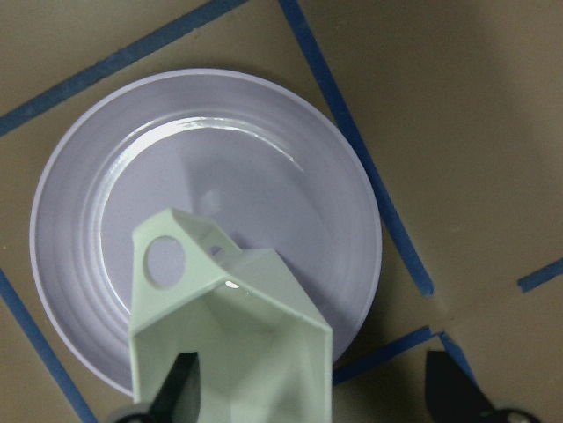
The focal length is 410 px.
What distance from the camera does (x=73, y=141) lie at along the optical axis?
0.226 metres

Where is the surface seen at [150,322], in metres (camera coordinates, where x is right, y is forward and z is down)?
(-0.051, 0.153, 0.042)

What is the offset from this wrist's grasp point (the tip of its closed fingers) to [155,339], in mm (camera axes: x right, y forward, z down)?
(-67, 11, -4)

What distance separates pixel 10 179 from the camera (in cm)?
24.6

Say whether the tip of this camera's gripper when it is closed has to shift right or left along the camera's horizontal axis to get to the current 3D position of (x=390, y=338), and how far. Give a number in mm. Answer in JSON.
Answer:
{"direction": "right", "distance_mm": 57}

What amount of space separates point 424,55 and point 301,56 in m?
0.073

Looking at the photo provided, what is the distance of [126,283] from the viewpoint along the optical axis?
0.252m

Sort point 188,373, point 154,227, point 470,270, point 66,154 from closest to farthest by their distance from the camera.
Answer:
point 188,373 → point 154,227 → point 66,154 → point 470,270

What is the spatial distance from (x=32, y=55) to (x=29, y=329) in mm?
169

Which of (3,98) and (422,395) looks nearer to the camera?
(3,98)

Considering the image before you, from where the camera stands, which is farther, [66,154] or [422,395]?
[422,395]

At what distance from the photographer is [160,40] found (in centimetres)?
23.5

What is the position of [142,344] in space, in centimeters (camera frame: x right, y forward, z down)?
(-5.6, 16.1, 5.3)

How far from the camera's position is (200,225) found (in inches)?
8.58

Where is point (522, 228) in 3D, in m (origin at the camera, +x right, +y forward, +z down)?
(0.150, 0.258, 0.011)

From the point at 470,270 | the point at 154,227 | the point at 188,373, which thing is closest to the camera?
the point at 188,373

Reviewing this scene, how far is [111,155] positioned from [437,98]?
7.74 inches

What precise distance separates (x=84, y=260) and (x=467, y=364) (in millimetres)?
255

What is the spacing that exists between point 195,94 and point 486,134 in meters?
0.175

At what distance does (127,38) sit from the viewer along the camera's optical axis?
0.235 m

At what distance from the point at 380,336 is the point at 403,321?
18 mm

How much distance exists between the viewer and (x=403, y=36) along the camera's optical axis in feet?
0.784

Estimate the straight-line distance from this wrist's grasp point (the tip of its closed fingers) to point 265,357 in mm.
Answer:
96

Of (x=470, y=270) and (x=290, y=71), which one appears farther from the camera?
(x=470, y=270)

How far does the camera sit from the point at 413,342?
0.267m

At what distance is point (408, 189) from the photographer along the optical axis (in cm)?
25.2

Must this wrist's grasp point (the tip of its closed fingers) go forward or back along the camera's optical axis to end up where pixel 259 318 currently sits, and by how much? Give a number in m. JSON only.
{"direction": "forward", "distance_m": 0.097}
